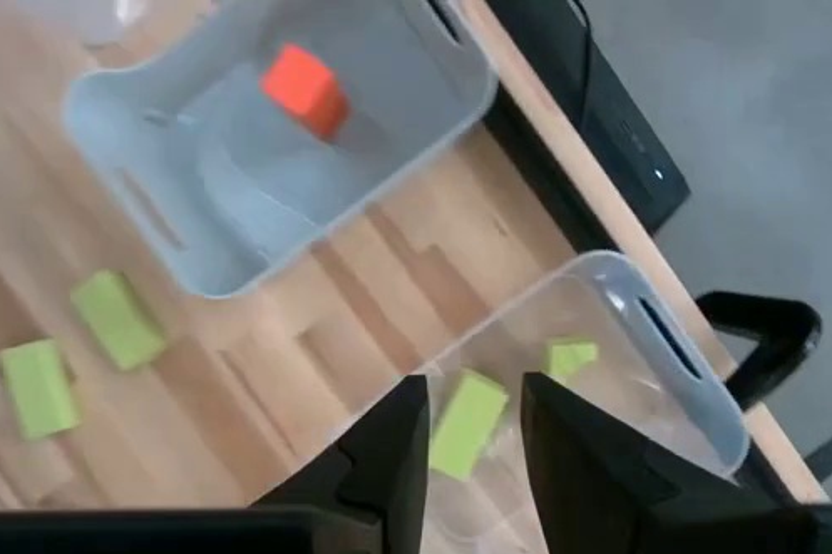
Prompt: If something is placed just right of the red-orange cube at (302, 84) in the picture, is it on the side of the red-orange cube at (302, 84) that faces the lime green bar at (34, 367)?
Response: No

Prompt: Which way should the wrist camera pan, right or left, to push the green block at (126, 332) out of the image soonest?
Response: Right

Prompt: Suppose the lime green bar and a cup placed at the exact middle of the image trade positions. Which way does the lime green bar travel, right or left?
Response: Right

